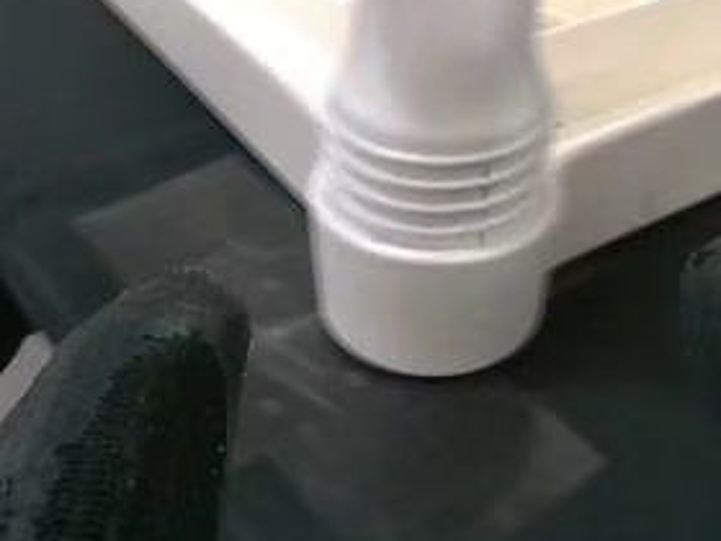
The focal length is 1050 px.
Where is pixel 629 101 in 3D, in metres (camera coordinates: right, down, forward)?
(0.069, -0.043, 0.262)

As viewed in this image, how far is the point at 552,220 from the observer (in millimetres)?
222

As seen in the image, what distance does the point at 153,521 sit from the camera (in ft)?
0.243

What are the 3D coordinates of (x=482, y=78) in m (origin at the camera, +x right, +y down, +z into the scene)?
(0.024, -0.037, 0.197)

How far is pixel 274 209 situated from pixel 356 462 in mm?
94

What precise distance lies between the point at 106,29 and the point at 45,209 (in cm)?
10.9

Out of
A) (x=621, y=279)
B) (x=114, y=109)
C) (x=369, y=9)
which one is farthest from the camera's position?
(x=114, y=109)

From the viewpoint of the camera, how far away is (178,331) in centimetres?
8.8

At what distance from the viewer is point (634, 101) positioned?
0.857 ft

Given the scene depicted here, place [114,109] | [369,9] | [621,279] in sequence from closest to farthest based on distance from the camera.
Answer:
1. [369,9]
2. [621,279]
3. [114,109]

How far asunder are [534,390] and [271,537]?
63 mm

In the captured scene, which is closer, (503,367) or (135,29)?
(503,367)

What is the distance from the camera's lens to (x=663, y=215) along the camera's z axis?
0.266 meters

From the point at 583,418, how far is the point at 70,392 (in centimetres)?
15.7

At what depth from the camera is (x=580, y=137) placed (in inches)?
9.56

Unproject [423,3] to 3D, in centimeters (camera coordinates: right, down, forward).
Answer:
(1.2, -4.9, 18.8)

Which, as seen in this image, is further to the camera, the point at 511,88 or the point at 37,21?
the point at 37,21

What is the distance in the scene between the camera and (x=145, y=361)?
82 mm

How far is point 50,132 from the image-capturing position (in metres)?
0.329

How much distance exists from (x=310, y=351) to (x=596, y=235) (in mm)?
76

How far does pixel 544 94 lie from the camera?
0.208 metres

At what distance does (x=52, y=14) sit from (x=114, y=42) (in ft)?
0.129

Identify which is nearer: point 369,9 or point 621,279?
point 369,9
